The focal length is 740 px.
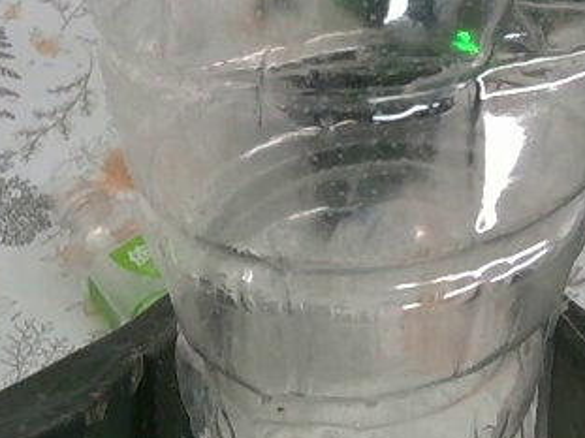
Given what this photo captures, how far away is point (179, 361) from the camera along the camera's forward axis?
0.374 ft

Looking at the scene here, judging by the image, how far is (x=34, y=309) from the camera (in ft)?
1.55

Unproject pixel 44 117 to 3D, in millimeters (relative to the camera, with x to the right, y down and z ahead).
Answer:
(-178, -74, 549)

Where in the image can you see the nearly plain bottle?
(375, 213)

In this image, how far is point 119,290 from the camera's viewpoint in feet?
1.42

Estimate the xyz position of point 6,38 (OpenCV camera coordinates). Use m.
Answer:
(-0.217, -0.138, 0.580)

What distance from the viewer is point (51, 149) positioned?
535mm

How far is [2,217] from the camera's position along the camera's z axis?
500 millimetres

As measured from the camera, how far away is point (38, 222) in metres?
0.50

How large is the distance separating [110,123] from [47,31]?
103mm

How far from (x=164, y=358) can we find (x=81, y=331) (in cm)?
38.1

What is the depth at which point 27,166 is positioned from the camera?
1.721 feet

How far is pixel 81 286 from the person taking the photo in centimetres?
48.5

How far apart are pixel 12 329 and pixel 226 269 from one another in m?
0.42
